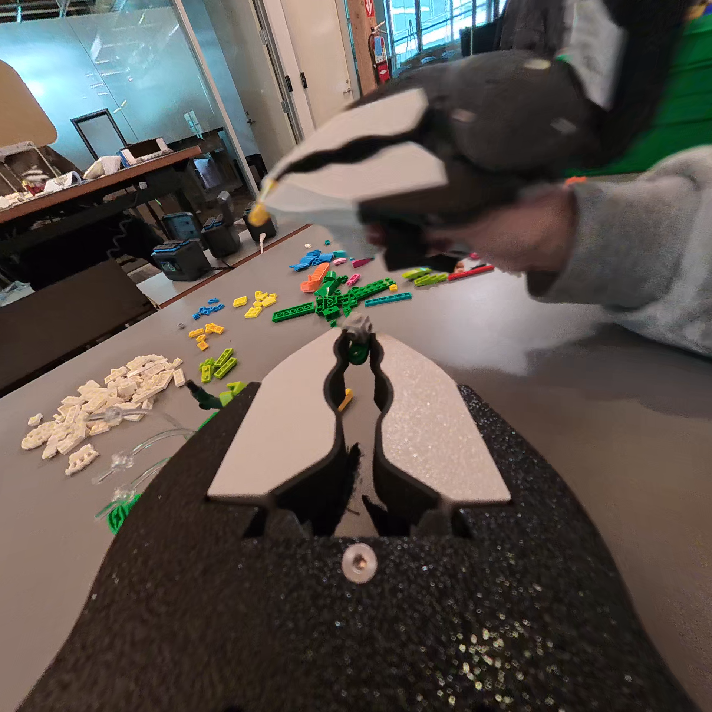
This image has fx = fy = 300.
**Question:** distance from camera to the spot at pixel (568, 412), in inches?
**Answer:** 6.9 in.

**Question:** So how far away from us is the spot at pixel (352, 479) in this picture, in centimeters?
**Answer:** 17.5 cm.

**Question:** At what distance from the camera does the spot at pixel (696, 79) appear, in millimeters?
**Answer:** 316 mm.

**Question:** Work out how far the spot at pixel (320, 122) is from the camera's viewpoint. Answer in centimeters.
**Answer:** 414.2 cm.

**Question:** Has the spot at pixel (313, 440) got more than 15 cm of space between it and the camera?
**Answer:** No.

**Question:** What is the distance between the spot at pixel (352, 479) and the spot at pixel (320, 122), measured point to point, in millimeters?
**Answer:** 5191 mm.

